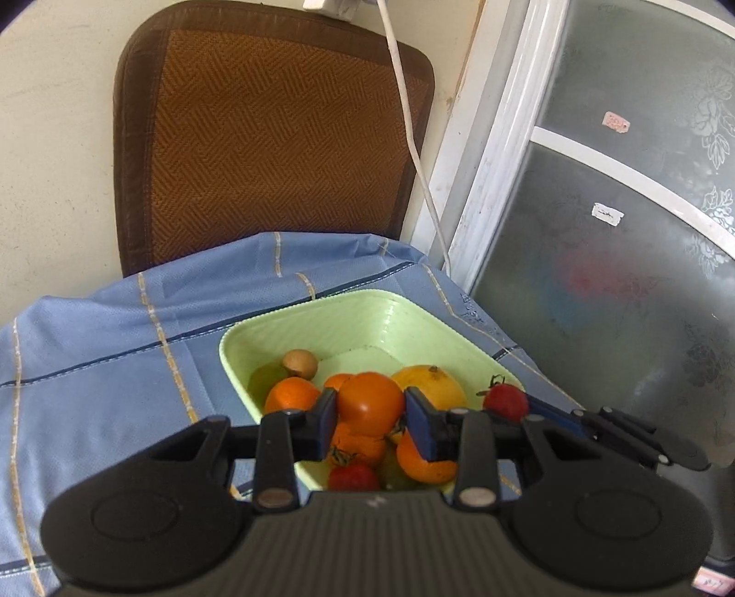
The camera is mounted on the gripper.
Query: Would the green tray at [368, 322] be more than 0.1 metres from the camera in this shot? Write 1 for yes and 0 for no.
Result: 1
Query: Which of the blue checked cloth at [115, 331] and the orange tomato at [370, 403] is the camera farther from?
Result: blue checked cloth
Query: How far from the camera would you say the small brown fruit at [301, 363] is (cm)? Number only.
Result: 24.0
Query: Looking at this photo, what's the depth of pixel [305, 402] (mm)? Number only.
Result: 192
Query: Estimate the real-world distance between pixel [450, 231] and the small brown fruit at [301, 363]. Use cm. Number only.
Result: 35.7
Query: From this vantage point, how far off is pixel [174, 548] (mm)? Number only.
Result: 41
